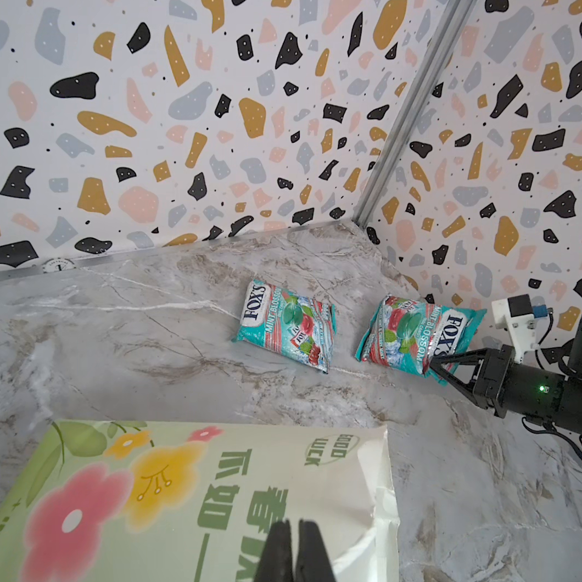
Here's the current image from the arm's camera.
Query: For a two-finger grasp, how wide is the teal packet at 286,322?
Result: 140 mm
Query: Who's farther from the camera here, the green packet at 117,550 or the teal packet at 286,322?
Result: the teal packet
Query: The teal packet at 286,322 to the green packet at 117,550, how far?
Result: 378 mm
